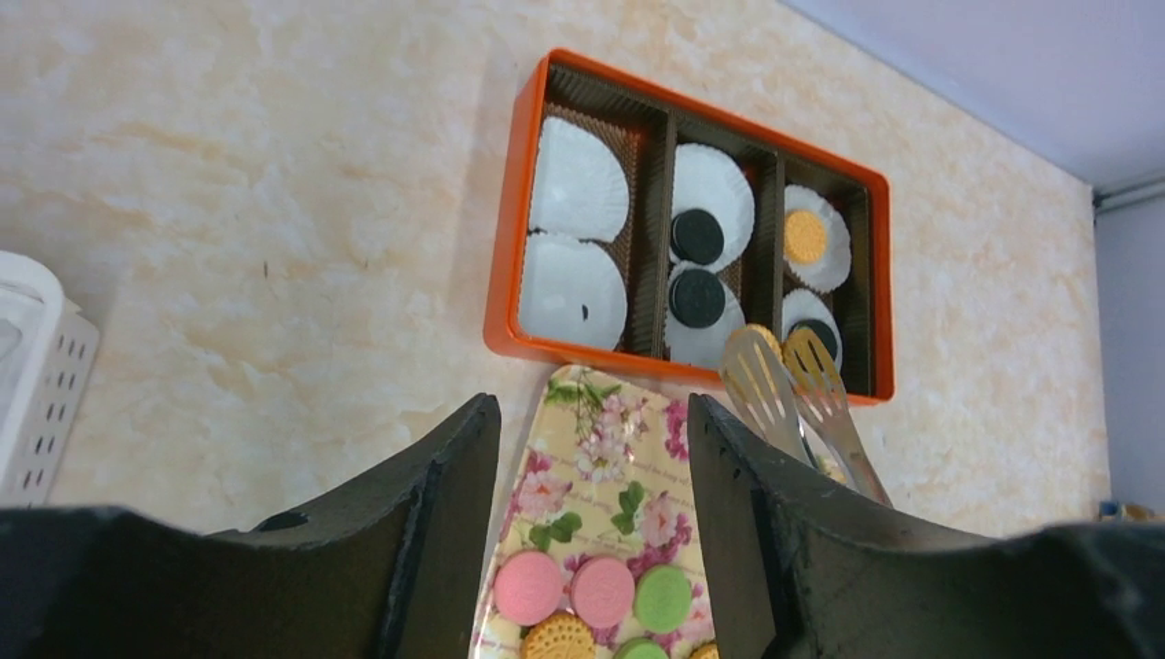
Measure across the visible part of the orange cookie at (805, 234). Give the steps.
True size ≈ 4.9 cm
Edges: (805, 210), (805, 264)
Size in pixels = 264 − 210 = 54 px
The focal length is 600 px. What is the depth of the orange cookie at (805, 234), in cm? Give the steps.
Depth = focal length × true size ÷ size in pixels = 600 × 4.9 ÷ 54 = 54.4 cm
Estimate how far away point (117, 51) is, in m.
0.33
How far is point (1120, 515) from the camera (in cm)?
65.1
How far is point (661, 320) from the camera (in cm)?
40.2
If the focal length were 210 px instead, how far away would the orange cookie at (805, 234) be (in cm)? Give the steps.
Depth = focal length × true size ÷ size in pixels = 210 × 4.9 ÷ 54 = 19.1 cm
